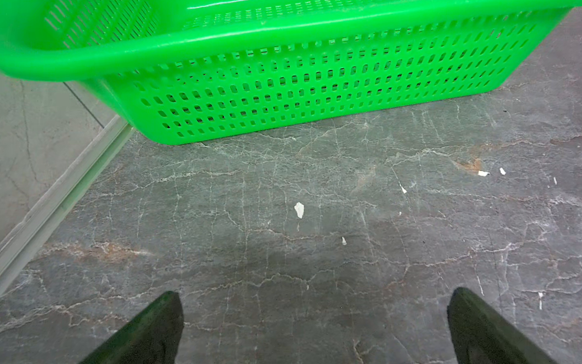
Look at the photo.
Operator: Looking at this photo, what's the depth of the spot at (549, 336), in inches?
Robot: 5.1 inches
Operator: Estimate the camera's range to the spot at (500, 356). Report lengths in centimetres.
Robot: 6.5 centimetres
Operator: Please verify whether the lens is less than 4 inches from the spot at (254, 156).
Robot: no
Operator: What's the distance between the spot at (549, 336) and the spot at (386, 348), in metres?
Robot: 0.081 metres
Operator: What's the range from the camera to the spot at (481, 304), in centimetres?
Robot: 8.0 centimetres
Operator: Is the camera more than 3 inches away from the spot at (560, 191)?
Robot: yes
